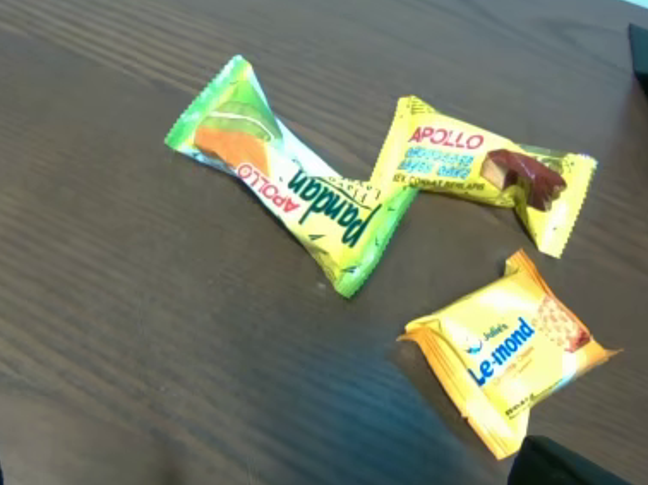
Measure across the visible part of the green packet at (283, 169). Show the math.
True size ≈ 11.8 cm
Opposite edges: (193, 101), (385, 246)
Apparent size = √((385 - 193)² + (246 - 101)²) = 241 px
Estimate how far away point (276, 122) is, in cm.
26.0
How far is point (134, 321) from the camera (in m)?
0.23
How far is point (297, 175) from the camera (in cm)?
24.2
